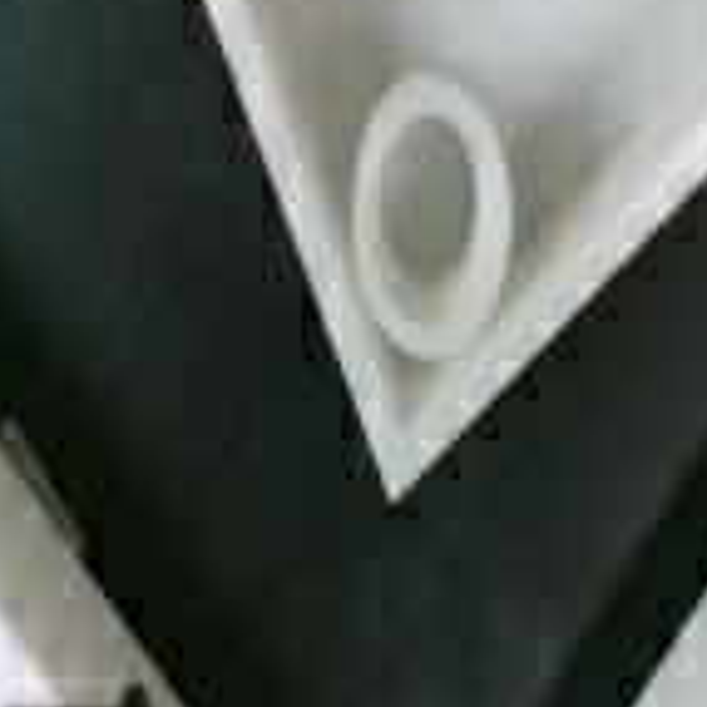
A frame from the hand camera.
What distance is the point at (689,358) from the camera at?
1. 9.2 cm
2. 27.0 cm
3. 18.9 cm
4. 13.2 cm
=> 3.
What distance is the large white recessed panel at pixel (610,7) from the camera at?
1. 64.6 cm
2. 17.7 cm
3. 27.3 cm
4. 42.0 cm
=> 2.
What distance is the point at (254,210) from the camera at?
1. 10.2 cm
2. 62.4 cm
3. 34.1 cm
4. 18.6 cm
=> 4.
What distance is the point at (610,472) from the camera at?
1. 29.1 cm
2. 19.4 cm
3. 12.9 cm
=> 2.
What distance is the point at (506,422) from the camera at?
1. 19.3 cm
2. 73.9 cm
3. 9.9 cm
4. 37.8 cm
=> 1.
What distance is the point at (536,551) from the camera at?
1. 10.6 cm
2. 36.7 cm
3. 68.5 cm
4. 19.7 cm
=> 4.
